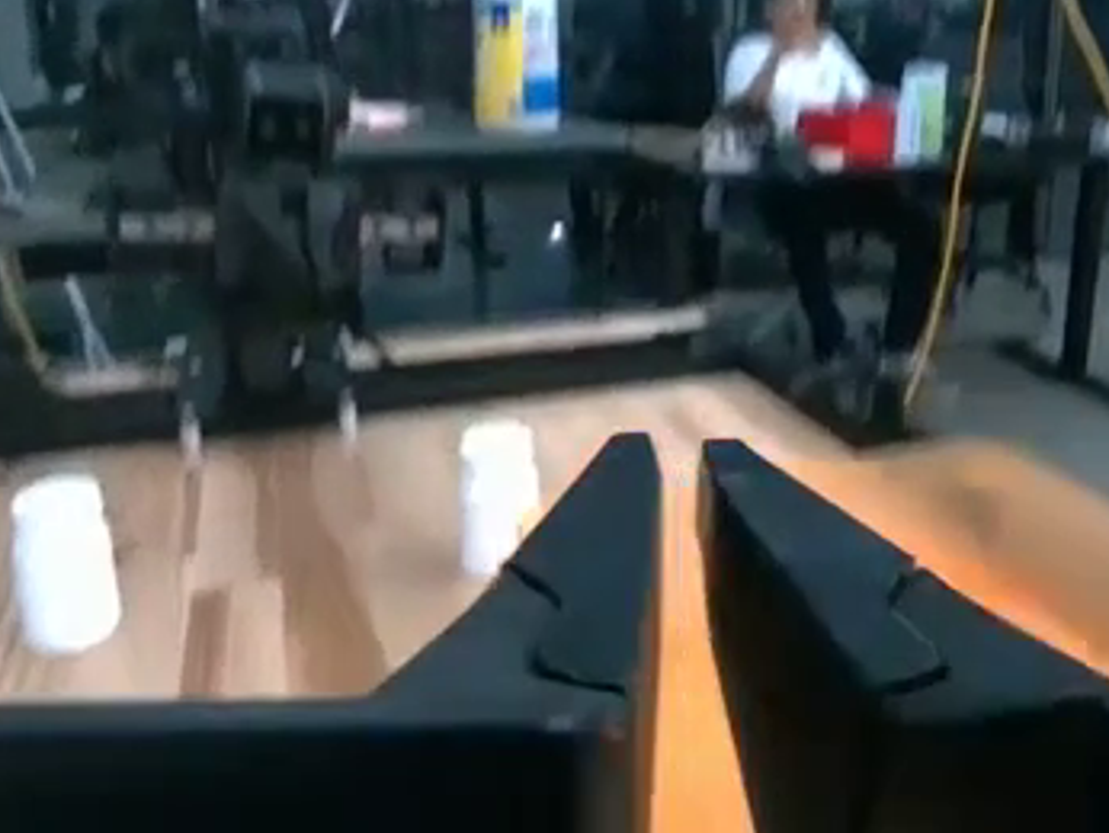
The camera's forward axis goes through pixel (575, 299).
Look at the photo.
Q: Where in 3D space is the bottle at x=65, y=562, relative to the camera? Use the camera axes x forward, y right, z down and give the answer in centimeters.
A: 47.1, -24.0, 12.1
